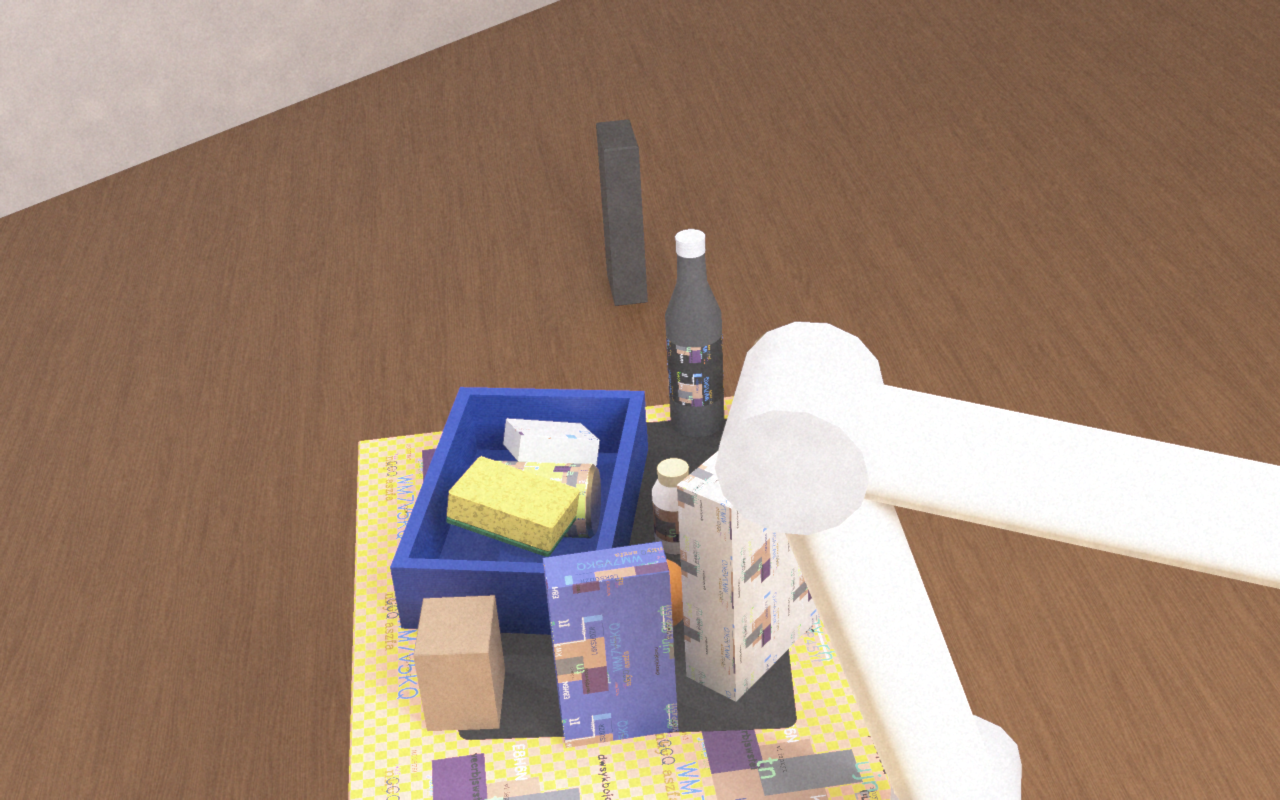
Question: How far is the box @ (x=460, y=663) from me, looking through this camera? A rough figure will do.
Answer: Approximately 1.3 m.

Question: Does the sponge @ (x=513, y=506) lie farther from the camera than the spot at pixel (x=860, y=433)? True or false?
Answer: True.

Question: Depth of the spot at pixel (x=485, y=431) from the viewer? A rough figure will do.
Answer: Approximately 1.7 m.

